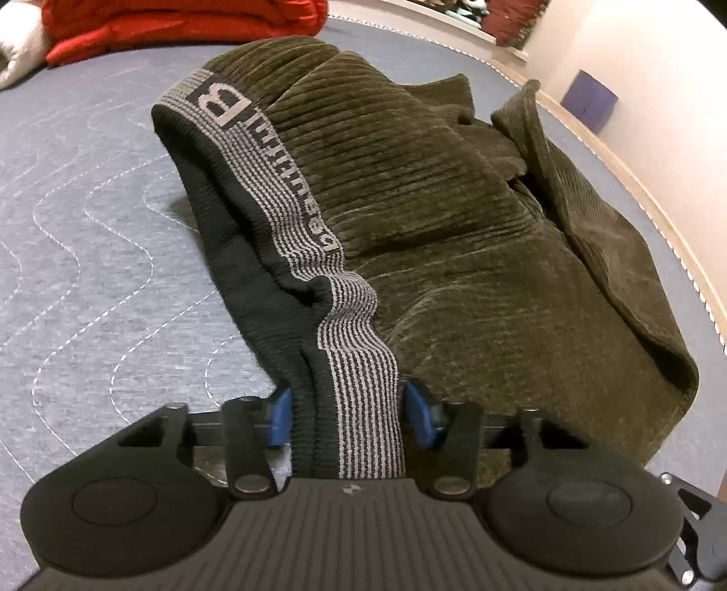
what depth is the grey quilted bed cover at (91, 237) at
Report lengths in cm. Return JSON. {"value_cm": 16.2}
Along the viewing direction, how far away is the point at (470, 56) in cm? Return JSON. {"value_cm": 105.9}
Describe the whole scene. A dark olive garment with a striped, lettered elastic waistband lies crumpled on a grey quilted surface. A black gripper reaches in from the bottom edge, with its jaws near the waistband. A puffy red fabric item sits at the top left, and a few blurry objects are in the background.
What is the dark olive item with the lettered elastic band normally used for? Being worn as clothing
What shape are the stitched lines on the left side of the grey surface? Wavy
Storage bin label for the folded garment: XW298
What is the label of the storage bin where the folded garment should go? XW298
